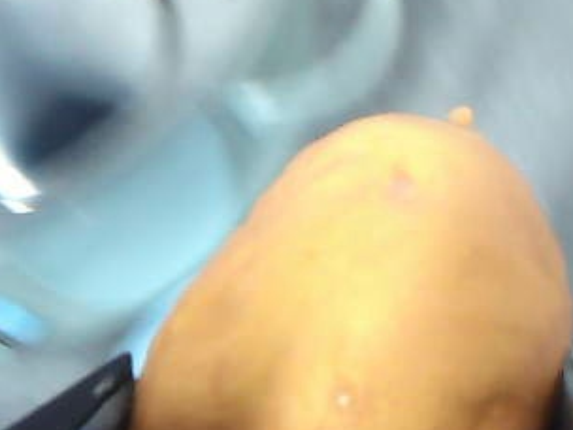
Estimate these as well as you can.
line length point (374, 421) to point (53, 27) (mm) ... 294
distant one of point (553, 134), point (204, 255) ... point (553, 134)
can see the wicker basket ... false
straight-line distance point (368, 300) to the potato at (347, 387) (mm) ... 11
